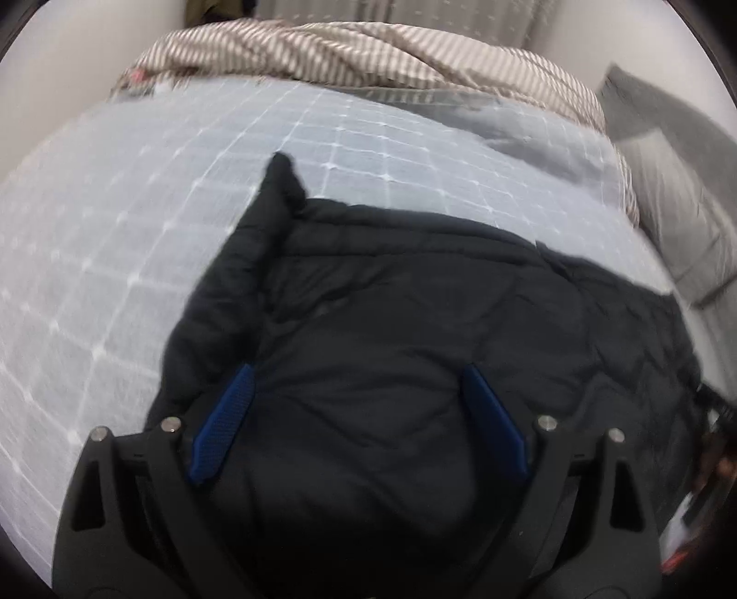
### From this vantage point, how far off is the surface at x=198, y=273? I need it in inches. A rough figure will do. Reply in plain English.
It's roughly 8 in from the lens.

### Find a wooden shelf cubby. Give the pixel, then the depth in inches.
I can't see the wooden shelf cubby here.

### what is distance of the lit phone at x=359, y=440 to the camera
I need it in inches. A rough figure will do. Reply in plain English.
There isn't a lit phone in this view.

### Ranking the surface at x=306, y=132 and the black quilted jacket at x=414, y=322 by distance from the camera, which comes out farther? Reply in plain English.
The surface at x=306, y=132 is more distant.

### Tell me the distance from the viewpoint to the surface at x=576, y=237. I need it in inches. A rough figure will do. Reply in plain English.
About 16 in from the camera.

